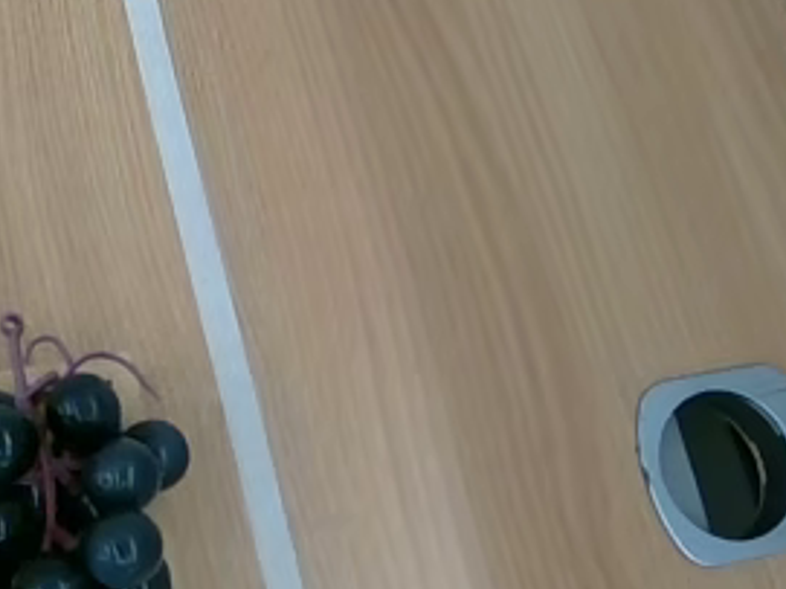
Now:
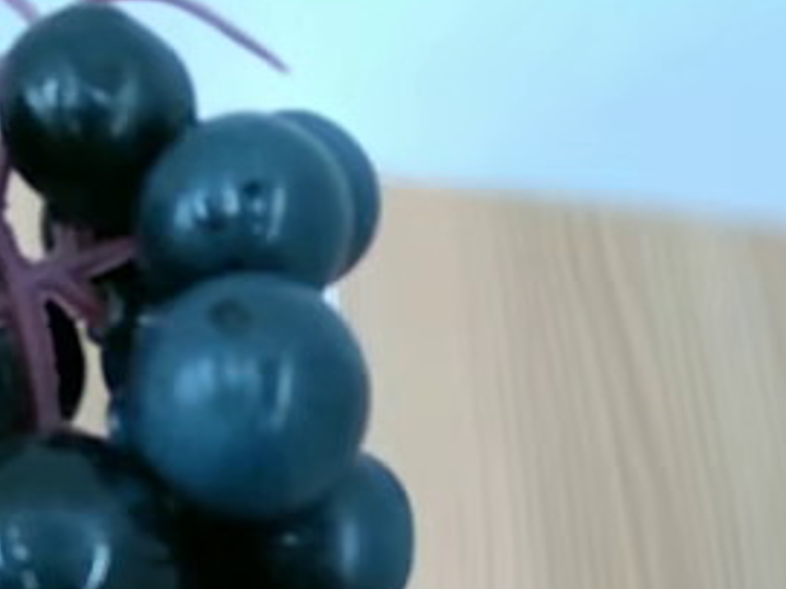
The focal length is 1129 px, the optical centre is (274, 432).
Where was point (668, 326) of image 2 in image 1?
[489, 37]
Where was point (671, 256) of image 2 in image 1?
out of view
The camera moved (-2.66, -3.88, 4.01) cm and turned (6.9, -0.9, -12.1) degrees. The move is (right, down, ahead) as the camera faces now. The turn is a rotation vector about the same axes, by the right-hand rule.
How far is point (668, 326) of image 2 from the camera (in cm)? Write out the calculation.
In image 1: (489, 37)
Lens distortion: small
With the camera's turn undone = (489, 37) rotated by (-6.9, 0.9, 12.1) degrees = (562, 235)
Parallax in x = 562 − 668 = -106 px
Pixels from centre = 562 − 274 = 288 px
Depth = (focal length × move right − pixels from centre × move ahead) / parallax = (1129 × (-2.66) − 288 × 4.01) / (-106) = (-3003.14 − 1154.88) / (-106) = -4158.02 / (-106) = 39.2 cm
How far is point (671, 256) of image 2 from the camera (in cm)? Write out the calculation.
In image 1: out of view, so can't triangulate
Depth ≈ 40.3 cm
